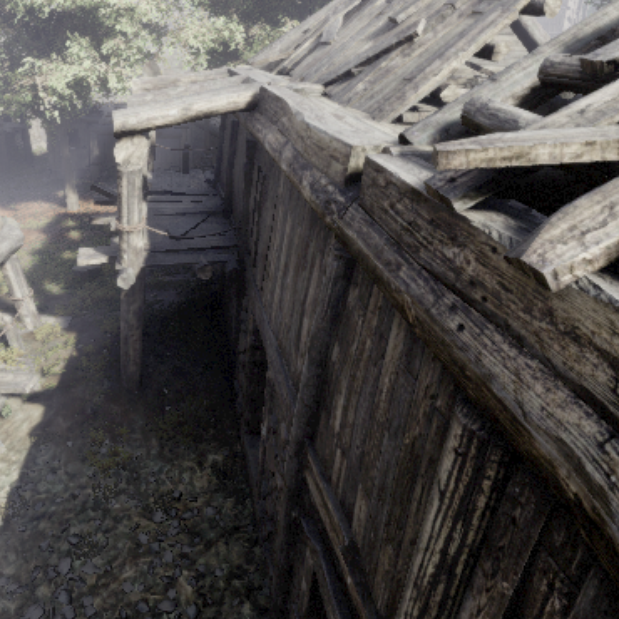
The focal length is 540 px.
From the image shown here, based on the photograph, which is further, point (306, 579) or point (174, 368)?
point (174, 368)

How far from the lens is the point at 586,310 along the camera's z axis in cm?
218

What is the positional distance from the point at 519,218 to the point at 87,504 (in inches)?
342

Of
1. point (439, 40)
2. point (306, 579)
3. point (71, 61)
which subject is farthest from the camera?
point (71, 61)

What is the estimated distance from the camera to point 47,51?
56.9 feet

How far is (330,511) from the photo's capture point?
16.2 ft

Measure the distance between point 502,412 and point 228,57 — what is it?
59.5ft

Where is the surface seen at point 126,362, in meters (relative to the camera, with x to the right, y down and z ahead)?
(-3.62, 1.02, 10.26)

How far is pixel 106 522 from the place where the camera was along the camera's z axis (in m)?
8.79

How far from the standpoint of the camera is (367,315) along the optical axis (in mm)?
4285

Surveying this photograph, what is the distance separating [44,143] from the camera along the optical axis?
34340mm

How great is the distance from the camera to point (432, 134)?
4.52 metres

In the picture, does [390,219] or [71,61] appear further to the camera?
[71,61]

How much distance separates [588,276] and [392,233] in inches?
66.1

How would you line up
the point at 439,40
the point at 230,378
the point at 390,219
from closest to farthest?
1. the point at 390,219
2. the point at 439,40
3. the point at 230,378

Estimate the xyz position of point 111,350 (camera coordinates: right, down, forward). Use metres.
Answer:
(-4.34, 0.88, 11.34)

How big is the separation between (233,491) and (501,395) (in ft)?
26.5

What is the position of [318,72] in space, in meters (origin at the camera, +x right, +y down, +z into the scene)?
(0.14, -4.25, 9.39)

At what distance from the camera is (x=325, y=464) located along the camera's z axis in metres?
5.19

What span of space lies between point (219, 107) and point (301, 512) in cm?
605

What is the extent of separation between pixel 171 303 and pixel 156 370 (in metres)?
2.80

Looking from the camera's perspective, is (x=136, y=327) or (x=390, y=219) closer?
(x=390, y=219)

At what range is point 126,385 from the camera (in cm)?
1053
